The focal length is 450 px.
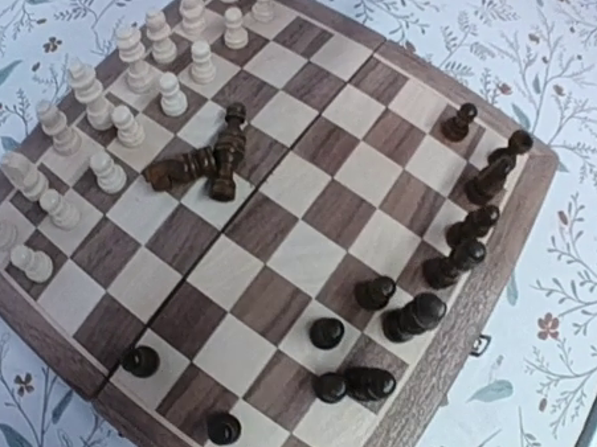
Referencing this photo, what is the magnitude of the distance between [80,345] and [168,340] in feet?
0.157

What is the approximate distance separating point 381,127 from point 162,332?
0.552ft

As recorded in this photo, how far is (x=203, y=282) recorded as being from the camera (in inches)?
8.73

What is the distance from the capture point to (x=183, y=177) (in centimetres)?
22.9

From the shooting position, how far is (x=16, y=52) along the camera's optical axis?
0.301 metres

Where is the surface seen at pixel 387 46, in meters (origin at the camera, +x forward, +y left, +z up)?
(0.285, -0.059, 0.119)

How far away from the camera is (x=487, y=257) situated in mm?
238

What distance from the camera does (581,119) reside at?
1.025ft

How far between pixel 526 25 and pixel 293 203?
11.30 inches

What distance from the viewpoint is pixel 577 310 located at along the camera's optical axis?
0.841 ft

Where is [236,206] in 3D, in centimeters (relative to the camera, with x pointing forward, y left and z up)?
(23.7, 3.3, 0.9)

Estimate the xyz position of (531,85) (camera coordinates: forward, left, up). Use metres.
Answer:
(0.319, -0.186, 0.113)

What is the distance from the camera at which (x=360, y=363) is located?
0.214 metres

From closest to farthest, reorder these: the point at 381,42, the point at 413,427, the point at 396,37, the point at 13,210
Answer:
the point at 413,427 < the point at 13,210 < the point at 381,42 < the point at 396,37

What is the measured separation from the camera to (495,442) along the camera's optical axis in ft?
0.737

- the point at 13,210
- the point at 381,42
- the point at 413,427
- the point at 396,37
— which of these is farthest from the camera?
the point at 396,37

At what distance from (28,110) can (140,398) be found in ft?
0.729

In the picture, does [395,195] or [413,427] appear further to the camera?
[395,195]

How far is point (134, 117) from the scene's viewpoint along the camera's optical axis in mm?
233

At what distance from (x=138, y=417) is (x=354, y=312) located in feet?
0.392

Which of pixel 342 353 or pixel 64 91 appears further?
pixel 64 91

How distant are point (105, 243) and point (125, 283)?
25 millimetres

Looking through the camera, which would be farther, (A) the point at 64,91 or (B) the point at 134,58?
(A) the point at 64,91
